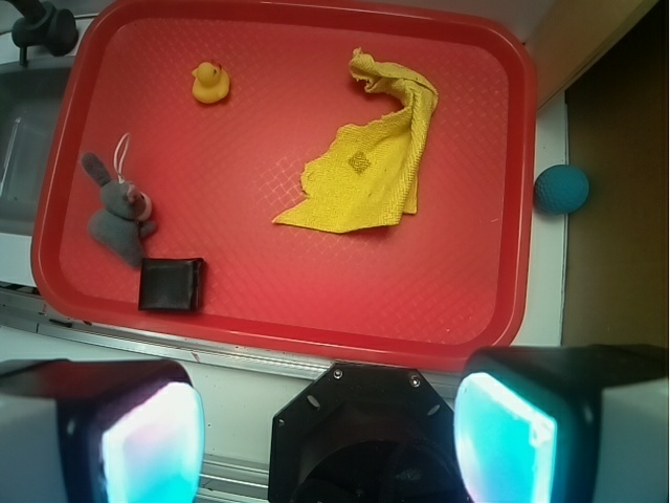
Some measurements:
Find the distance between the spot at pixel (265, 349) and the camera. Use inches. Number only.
10.9
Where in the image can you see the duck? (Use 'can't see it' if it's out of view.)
(209, 82)
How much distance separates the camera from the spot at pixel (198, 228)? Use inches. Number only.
11.7
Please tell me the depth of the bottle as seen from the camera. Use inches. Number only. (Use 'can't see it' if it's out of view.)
can't see it
